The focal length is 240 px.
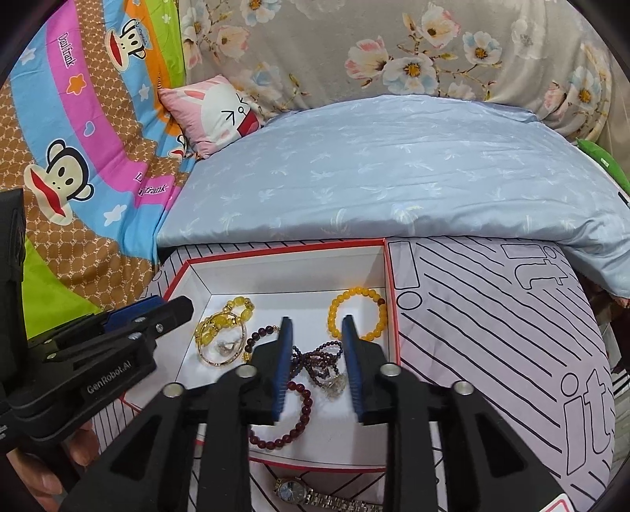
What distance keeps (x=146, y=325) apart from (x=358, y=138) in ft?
1.884

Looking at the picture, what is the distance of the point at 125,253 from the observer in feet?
1.309

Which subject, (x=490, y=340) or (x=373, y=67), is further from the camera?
(x=373, y=67)

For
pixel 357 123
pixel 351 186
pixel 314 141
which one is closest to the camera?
pixel 351 186

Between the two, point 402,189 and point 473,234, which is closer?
point 473,234

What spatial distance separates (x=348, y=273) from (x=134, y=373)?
20.6cm

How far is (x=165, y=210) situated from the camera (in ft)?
1.517

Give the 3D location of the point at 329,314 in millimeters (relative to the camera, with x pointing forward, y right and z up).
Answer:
(241, 13, -49)

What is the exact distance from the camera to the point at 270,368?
3.28 inches

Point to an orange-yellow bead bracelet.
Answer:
[356, 313]

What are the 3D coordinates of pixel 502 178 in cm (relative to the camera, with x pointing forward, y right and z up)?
(30.6, 31.7, 14.7)

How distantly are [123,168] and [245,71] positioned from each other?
0.676m

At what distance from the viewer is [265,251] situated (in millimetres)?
243

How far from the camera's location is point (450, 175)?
13.11 inches

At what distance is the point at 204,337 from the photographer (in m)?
0.249

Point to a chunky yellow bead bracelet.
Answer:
[226, 317]

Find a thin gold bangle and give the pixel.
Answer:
(221, 357)

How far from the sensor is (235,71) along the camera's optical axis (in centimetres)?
76.6

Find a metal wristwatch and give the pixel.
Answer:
(293, 490)

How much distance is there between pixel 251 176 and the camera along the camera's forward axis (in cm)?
48.0

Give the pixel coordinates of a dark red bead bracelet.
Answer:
(297,418)

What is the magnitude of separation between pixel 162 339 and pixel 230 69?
1.098 m
